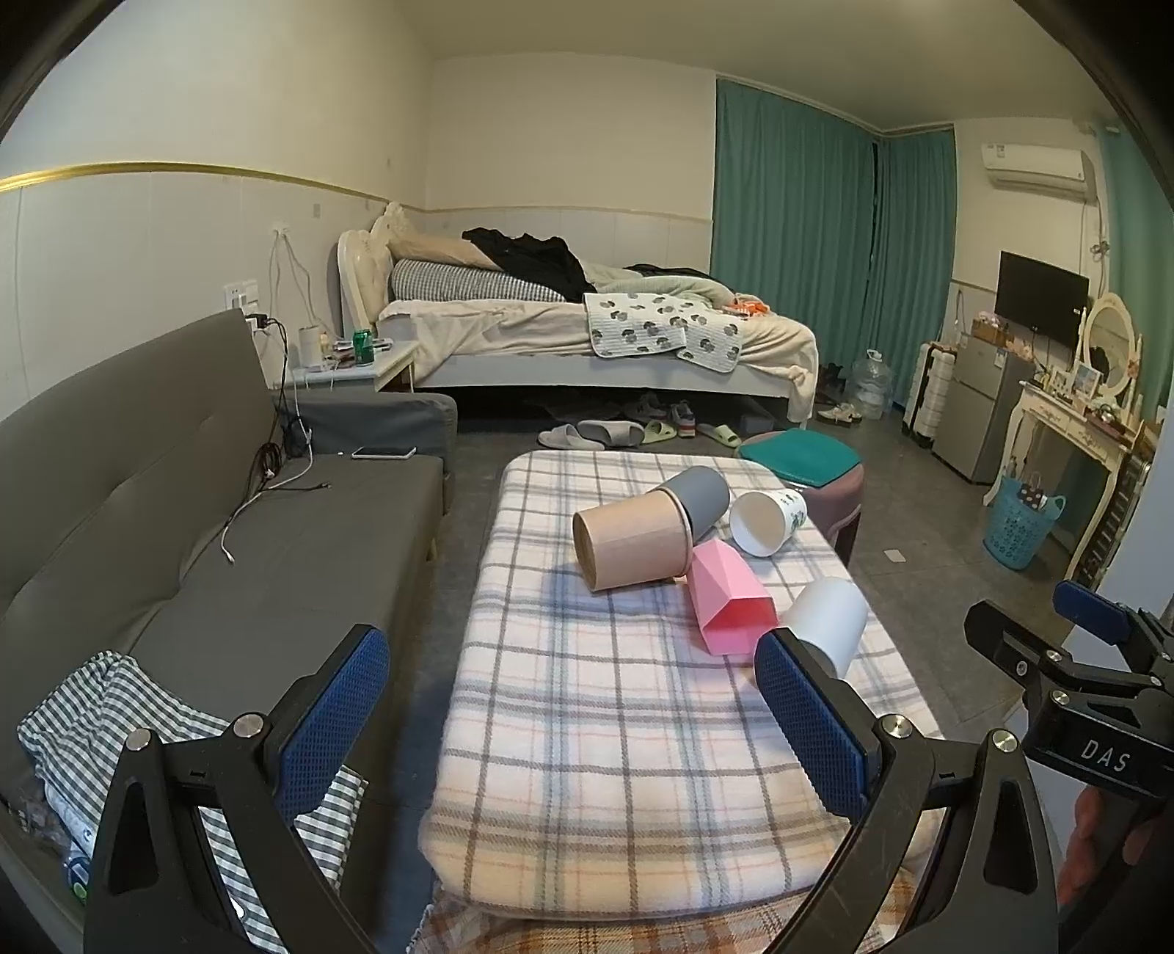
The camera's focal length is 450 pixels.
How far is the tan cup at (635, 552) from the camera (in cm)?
39.7
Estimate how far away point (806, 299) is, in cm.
308.1
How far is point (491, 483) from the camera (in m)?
1.590
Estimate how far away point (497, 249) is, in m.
1.857
